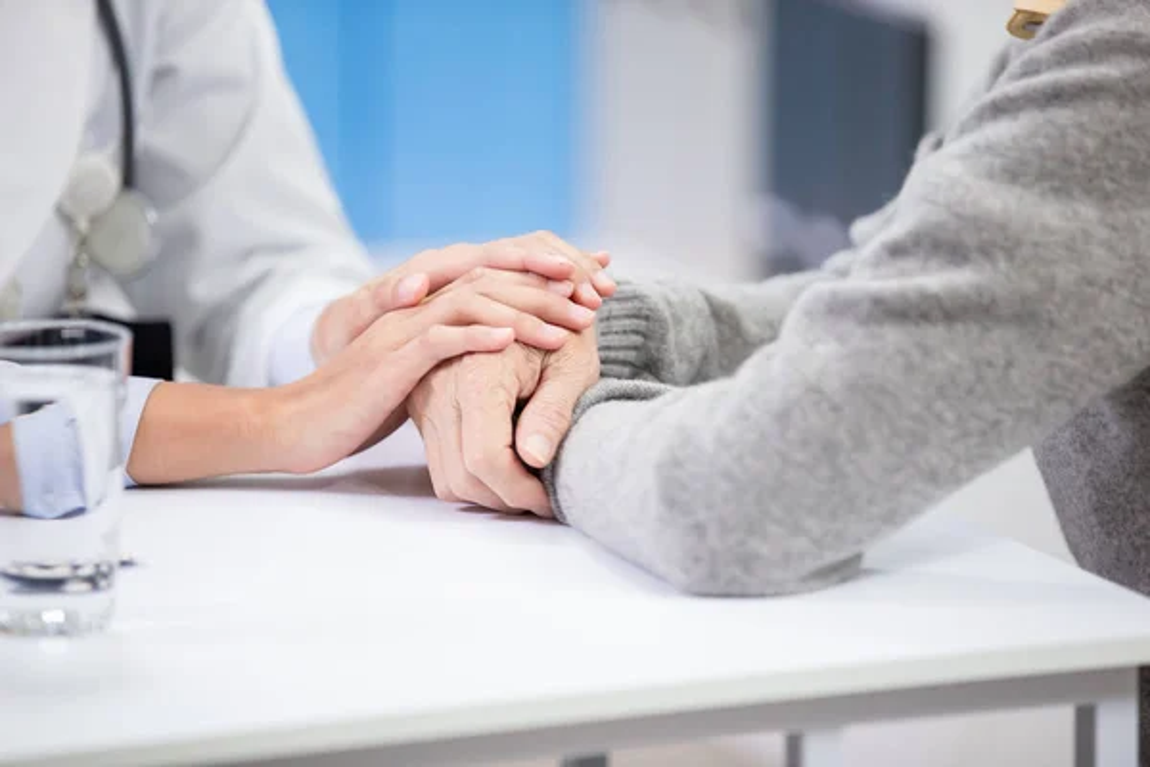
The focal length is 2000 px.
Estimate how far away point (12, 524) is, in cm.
78.0
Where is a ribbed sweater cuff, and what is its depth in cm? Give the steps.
Position in the image: (625, 332)
Edge pixels: (621, 378), (629, 282)
Apparent span = √((629 - 621)² + (378 - 282)²) = 96 px
True span ≈ 5.0 cm
Depth = focal length · true span / apparent span = 2000 · 5.0 / 96 = 104.2 cm
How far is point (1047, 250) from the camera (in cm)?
82.2
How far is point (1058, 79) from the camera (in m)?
0.84
